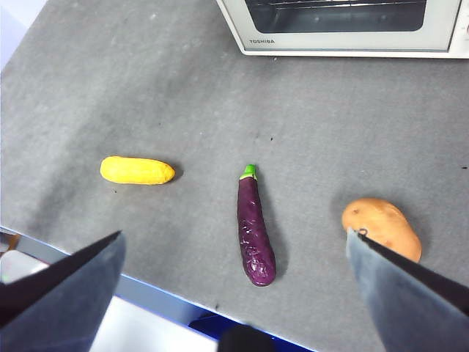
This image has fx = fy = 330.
With x increasing to the right across the image, is the x-coordinate of the eggplant greater than that of the brown potato?
no

If a robot that mixes up left and right were told to grab the one on the right in this view, which of the brown potato or the eggplant would it grab?
the eggplant

